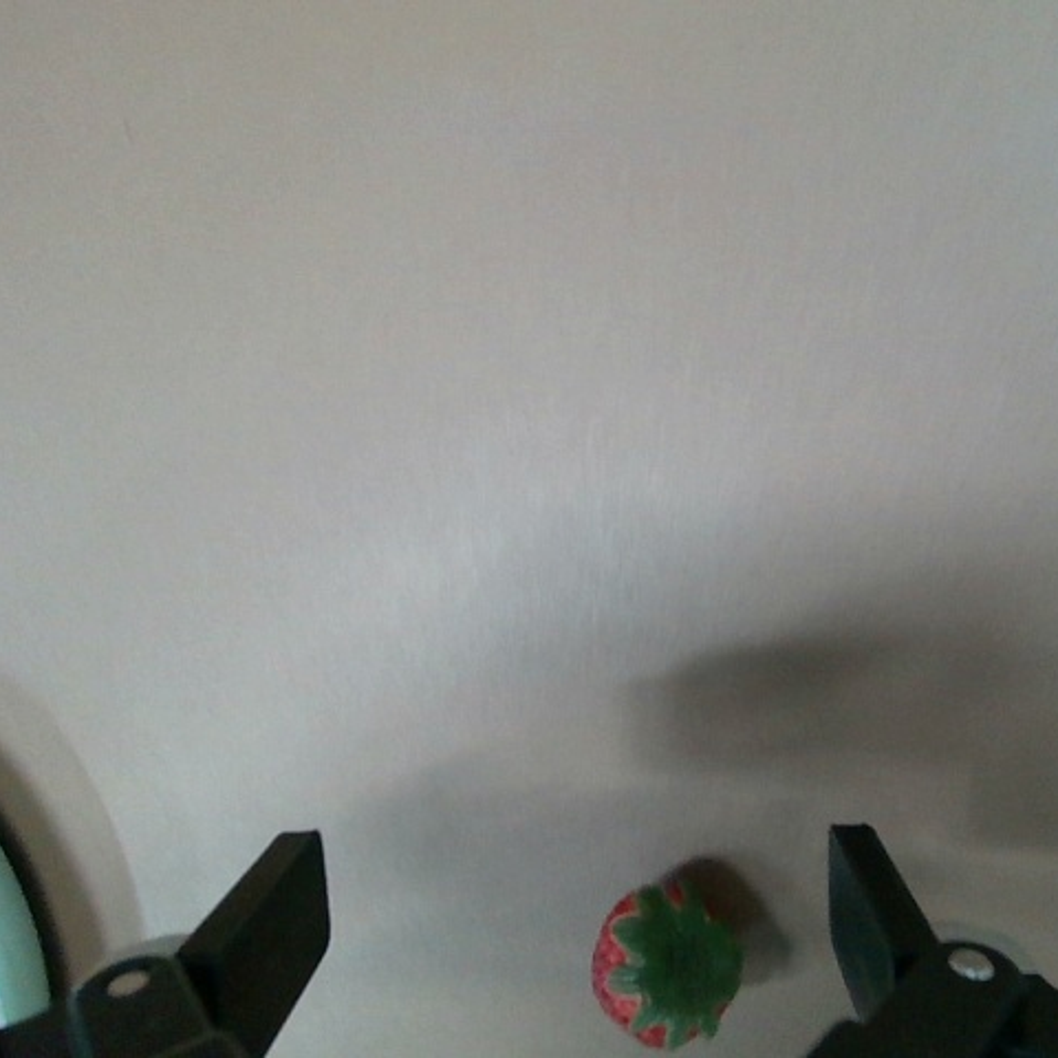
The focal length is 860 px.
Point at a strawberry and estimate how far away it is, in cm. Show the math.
Position in the image: (666, 964)
Edge pixels: (614, 1019), (714, 920)
Size in pixels = sqrt((714 - 614)^2 + (1019 - 920)^2) = 141 px
Real size: about 2.9 cm
Depth = focal length * real size / size in pixels = 860 * 2.9 / 141 = 17.7 cm
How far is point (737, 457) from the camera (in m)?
0.17
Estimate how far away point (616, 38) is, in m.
0.17
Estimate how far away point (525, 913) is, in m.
0.22
